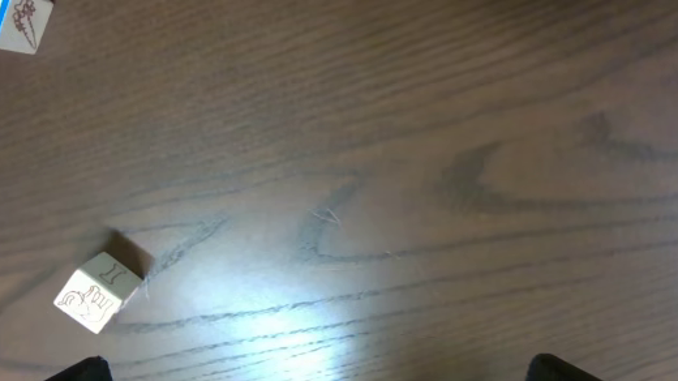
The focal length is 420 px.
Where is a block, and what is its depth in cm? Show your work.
Pixel: (101, 287)
Edge pixels: (75, 320), (119, 262)
Apparent size = √((119 − 75)² + (320 − 262)²) = 73 px
True size ≈ 4.0 cm
Distance from the camera = focal length × true size ÷ apparent size = 420 × 4.0 ÷ 73 = 23.0 cm
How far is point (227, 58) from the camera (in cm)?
22.5
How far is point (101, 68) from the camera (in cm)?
22.9
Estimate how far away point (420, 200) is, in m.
0.24
